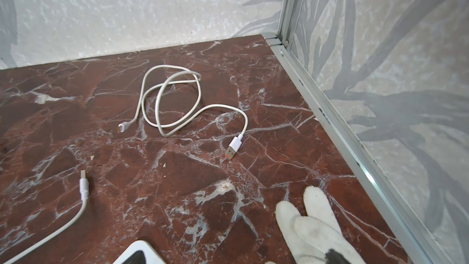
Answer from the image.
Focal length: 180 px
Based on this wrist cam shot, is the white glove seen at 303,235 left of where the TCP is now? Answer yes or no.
No.
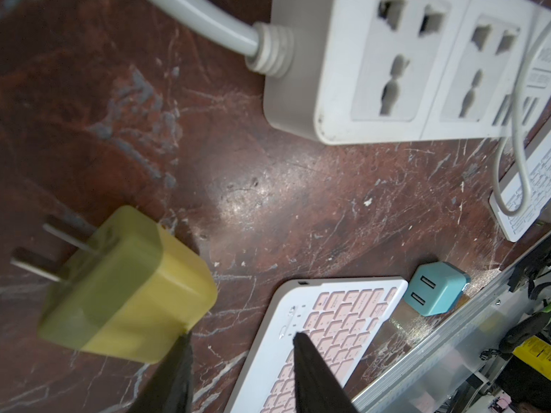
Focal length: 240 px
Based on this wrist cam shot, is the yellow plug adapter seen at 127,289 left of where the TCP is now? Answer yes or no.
Yes.
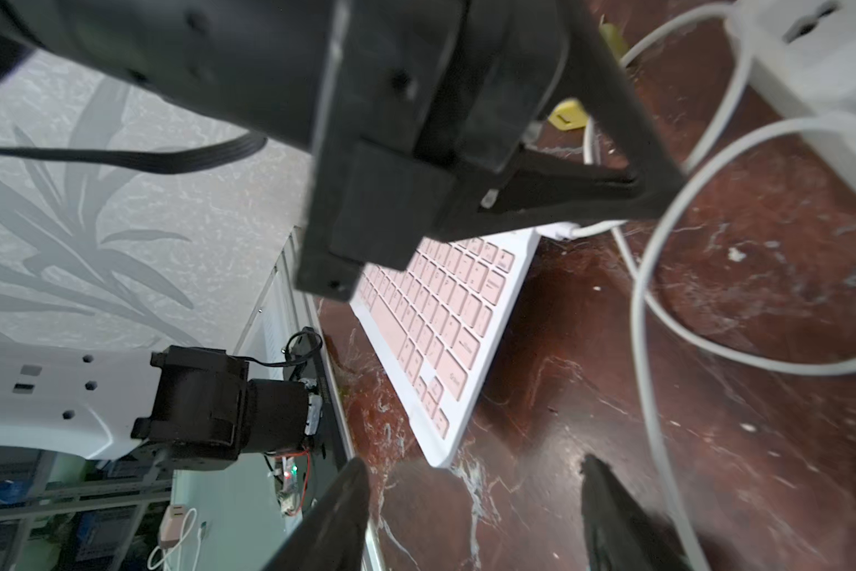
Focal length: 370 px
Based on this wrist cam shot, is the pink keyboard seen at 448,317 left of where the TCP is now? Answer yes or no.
Yes.
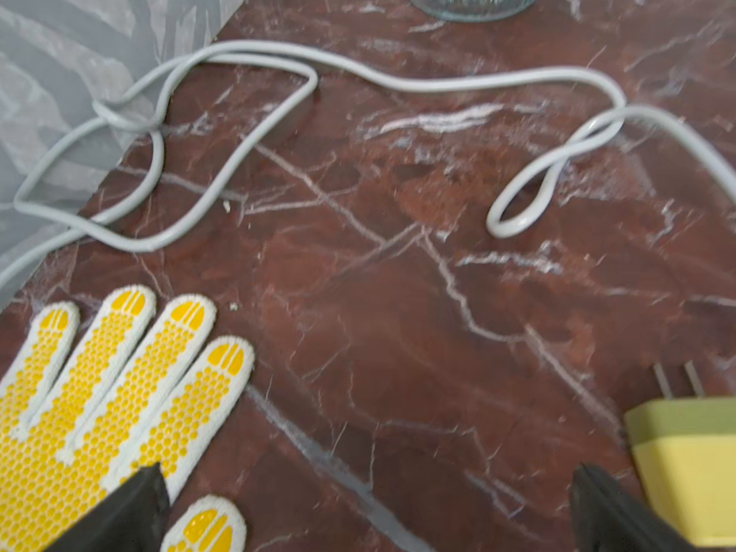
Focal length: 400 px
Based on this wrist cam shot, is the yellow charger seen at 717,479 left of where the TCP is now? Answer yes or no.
No.
